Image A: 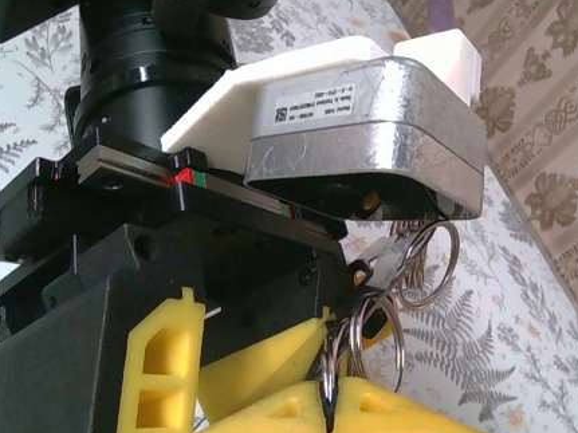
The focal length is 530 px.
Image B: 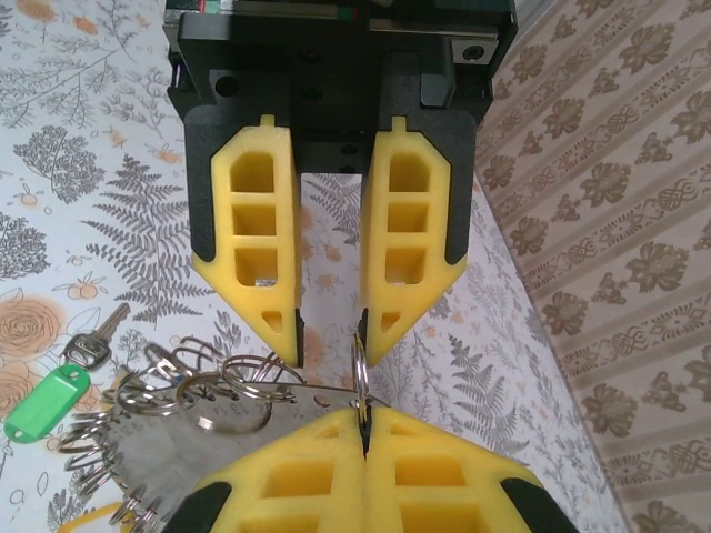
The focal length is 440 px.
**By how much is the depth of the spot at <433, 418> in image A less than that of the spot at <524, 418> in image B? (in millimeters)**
420 millimetres

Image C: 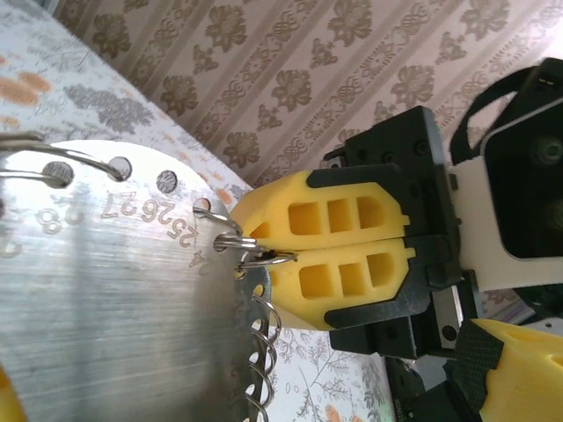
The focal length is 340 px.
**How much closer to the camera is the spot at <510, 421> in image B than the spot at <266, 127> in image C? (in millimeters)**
119 millimetres

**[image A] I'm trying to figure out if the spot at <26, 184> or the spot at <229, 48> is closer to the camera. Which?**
the spot at <26, 184>

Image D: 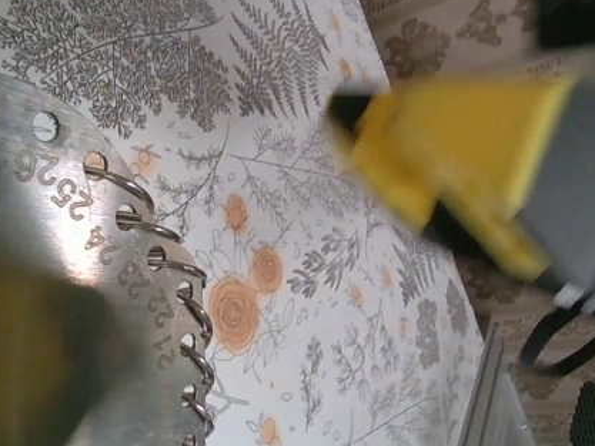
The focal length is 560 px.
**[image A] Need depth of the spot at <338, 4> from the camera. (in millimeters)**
roughly 693 millimetres

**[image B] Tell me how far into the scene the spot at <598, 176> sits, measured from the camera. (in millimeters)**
roughly 631 millimetres

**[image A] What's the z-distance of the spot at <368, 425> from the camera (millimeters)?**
roughly 73 millimetres

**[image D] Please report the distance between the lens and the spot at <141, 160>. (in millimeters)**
roughly 263 millimetres

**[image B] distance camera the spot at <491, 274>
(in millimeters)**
roughly 618 millimetres

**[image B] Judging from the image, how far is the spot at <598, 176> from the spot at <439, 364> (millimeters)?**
roughly 395 millimetres

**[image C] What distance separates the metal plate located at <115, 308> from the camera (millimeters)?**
roughly 65 millimetres

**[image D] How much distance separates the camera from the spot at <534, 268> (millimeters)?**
roughly 150 millimetres

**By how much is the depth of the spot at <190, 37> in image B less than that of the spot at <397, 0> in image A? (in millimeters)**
702 millimetres

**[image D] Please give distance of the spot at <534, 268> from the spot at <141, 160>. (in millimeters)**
roughly 183 millimetres

